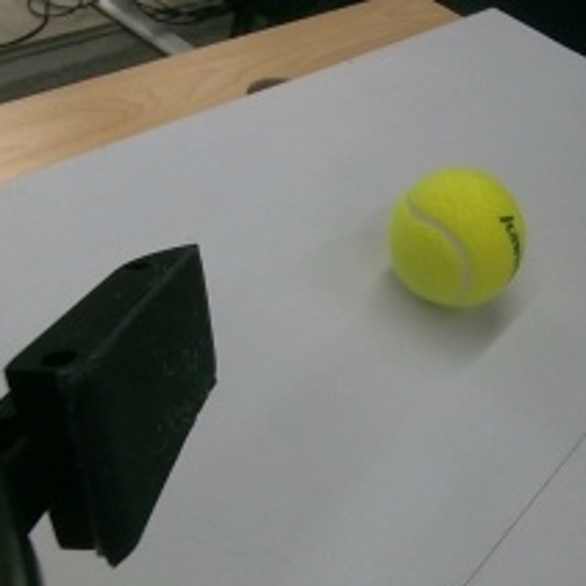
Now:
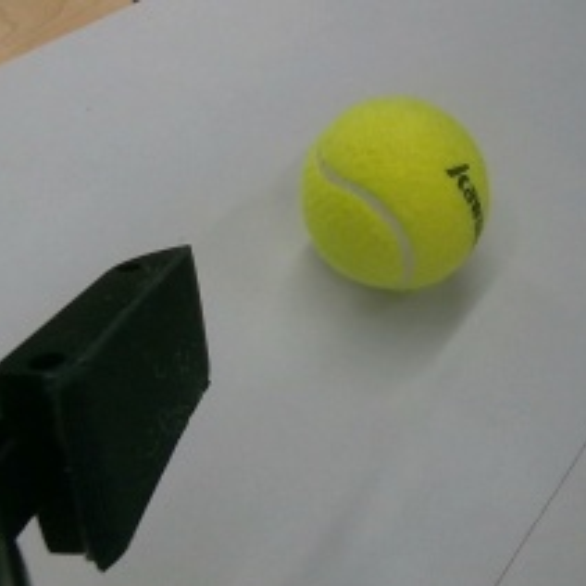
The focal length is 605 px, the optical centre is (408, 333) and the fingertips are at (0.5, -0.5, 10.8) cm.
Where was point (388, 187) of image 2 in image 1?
[459, 224]
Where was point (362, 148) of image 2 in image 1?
[442, 198]
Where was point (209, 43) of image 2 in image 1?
[311, 126]
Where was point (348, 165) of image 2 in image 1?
[431, 208]
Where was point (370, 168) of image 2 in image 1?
[447, 211]
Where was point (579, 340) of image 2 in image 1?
out of view
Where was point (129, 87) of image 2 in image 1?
[250, 152]
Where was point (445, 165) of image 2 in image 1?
[499, 214]
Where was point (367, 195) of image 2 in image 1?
[444, 229]
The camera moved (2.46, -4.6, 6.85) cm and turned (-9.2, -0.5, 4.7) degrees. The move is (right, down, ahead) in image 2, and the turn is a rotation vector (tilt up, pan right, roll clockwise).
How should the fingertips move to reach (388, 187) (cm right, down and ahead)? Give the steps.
In image 1: (459, 224)
Lens distortion: small
Corrected for the turn = (459, 224) rotated by (9.2, 0.5, -4.7) degrees = (453, 115)
Disparity in y = 115 − 187 = -72 px
Pixels from centre = 115 − 333 = -218 px
Depth = (focal length × move down − pixels from centre × move ahead) / disparity = (605 × (-4.6) − (-218) × 6.85) / (-72) = (-2783 − (-1493.3)) / (-72) = -1289.7 / (-72) = 17.9 cm
Right of the camera = (x − centre x) × depth / focal length = (388 − 408) × 17.9 / 605 = -0.6 cm
Down from the camera = (y − centre y) × depth / focal length = (187 − 333) × 17.9 / 605 = -4.3 cm
Offset = (right, down, depth) − fingertips = (-0.6, -4.3, 17.9) − (0.5, -0.5, 10.8) = (-1.1, -3.8, 7.1) cm
Is that point where the fingertips would close? no
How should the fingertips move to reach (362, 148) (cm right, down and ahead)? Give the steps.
In image 1: (442, 198)
Lens distortion: small
Corrected for the turn = (442, 198) rotated by (9.2, 0.5, -4.7) degrees = (433, 89)
Disparity in x = 433 − 362 = 71 px
Pixels from centre = 433 − 408 = 25 px
Depth = (focal length × move right − pixels from centre × move ahead) / disparity = (605 × 2.46 − 25 × 6.85) / 71 = (1488.3 − 171.25) / 71 = 1317.05 / 71 = 18.6 cm
Right of the camera = (x − centre x) × depth / focal length = (362 − 408) × 18.6 / 605 = -1.4 cm
Down from the camera = (y − centre y) × depth / focal length = (148 − 333) × 18.6 / 605 = -5.7 cm
Offset = (right, down, depth) − fingertips = (-1.4, -5.7, 18.6) − (0.5, -0.5, 10.8) = (-1.9, -5.2, 7.8) cm
Is that point where the fingertips would close? no
